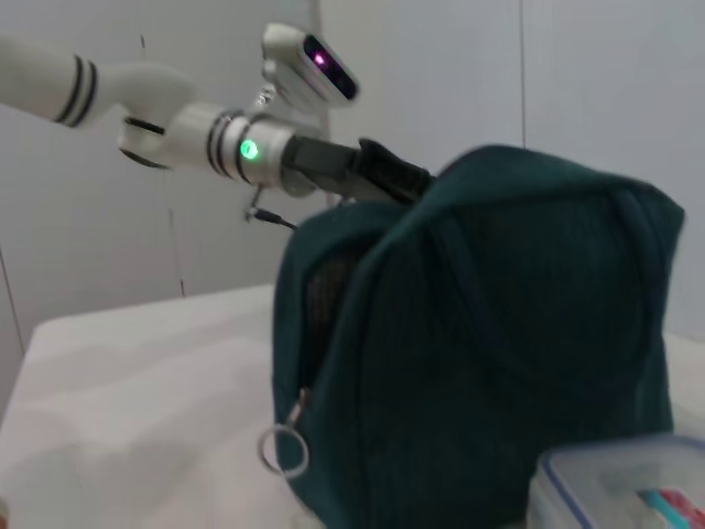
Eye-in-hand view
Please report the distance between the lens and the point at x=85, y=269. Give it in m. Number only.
1.32
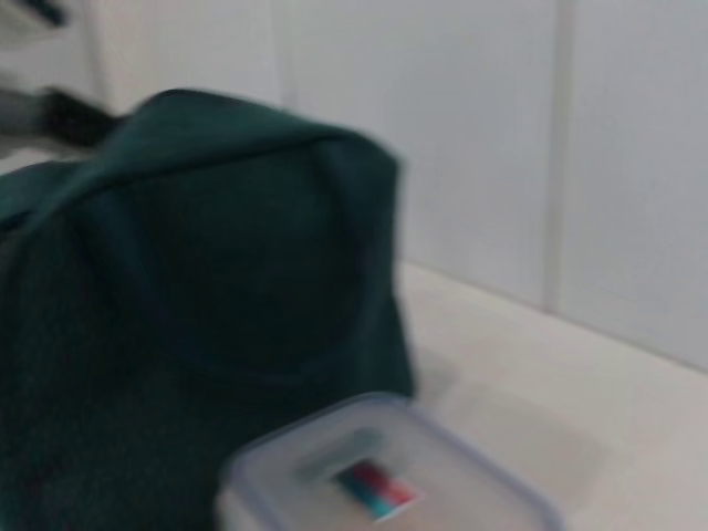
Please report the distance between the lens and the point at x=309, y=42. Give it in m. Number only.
0.67
